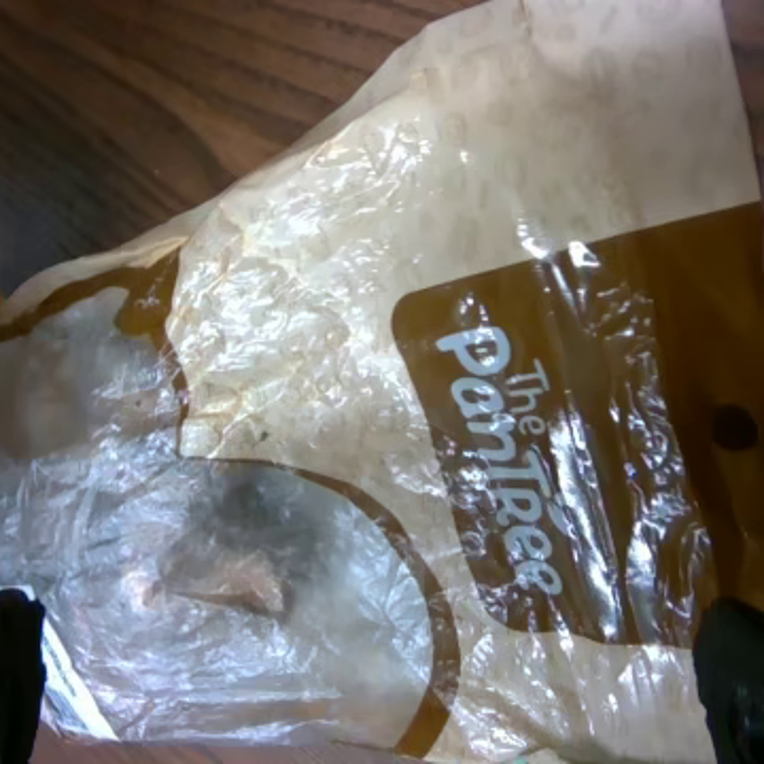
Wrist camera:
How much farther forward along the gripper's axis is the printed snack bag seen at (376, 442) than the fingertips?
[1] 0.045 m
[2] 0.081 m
1
